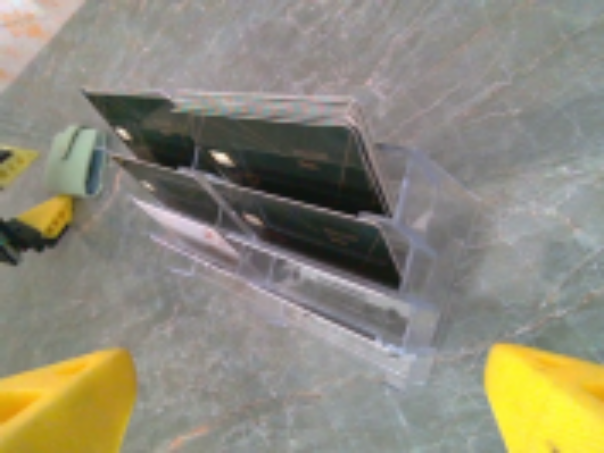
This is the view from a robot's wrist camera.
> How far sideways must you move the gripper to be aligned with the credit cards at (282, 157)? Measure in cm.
0.9 centimeters to the left, approximately.
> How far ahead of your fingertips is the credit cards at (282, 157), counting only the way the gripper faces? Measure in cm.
Approximately 6.0 centimeters.
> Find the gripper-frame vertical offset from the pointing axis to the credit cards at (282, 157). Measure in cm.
3.6 centimeters up relative to the gripper axis.
